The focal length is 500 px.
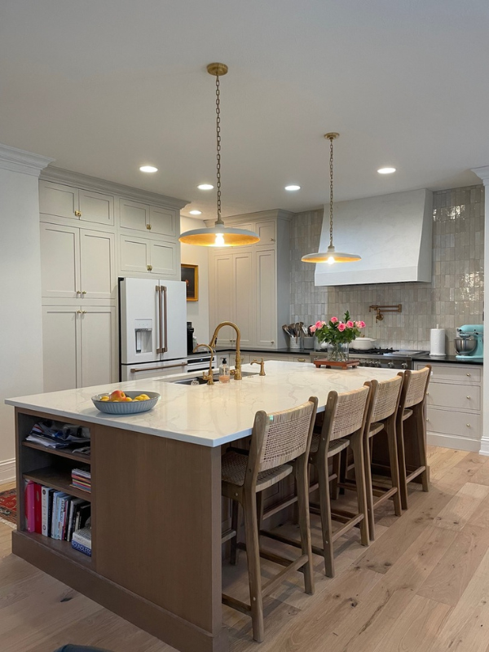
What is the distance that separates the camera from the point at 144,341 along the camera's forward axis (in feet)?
16.6

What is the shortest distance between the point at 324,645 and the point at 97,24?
279cm

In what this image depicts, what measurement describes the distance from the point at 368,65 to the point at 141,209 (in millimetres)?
3172

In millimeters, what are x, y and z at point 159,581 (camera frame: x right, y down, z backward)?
(-352, 1055, -2061)

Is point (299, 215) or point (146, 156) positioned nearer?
point (146, 156)

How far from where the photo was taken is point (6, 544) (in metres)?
2.88

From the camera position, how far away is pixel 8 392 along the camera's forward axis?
3.95 metres

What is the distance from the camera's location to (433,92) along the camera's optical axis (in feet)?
9.57

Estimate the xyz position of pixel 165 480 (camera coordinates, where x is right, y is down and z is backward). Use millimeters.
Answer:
(-319, 627, -2025)

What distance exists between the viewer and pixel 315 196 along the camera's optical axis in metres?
5.55

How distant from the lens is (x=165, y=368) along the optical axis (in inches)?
208

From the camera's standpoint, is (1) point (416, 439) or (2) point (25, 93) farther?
(1) point (416, 439)

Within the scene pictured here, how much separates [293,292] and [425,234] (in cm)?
192

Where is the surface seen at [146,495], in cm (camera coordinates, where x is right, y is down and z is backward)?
(-41, 71, -210)

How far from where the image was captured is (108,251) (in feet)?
16.1

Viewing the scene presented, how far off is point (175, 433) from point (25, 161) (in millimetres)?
3080

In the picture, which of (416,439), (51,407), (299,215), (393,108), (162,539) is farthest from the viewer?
(299,215)

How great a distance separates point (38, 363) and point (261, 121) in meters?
2.61

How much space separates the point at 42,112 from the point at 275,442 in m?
2.58

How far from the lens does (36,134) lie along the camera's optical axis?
358 cm

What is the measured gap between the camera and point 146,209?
531 centimetres

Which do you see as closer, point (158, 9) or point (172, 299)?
point (158, 9)

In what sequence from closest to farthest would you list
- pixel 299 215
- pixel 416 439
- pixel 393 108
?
pixel 393 108 → pixel 416 439 → pixel 299 215
